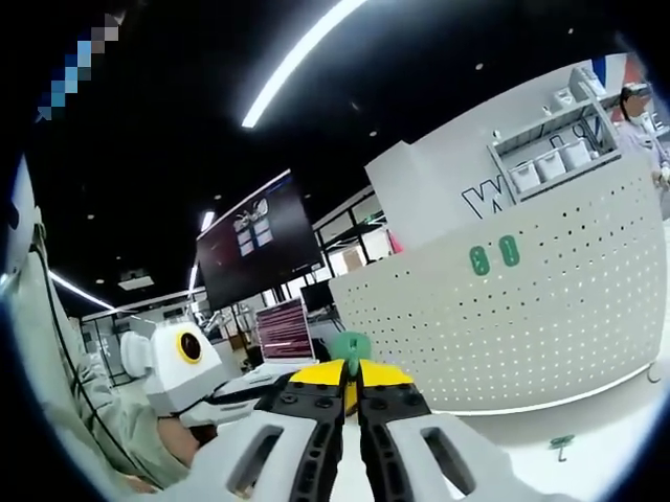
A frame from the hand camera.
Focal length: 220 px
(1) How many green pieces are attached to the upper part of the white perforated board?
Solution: There are two green pieces attached to it.
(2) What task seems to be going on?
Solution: The gripper seems to be handling a small green piece, perhaps to put it on the perforated board.
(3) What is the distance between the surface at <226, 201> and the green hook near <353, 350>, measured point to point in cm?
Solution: 333.0 centimeters
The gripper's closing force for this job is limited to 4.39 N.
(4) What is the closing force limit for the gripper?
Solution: 4.39 N
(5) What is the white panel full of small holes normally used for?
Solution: It is normally used for hanging tools or other items on hooks.
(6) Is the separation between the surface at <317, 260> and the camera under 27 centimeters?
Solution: no
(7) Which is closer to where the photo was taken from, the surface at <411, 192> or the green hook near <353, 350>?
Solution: the green hook near <353, 350>
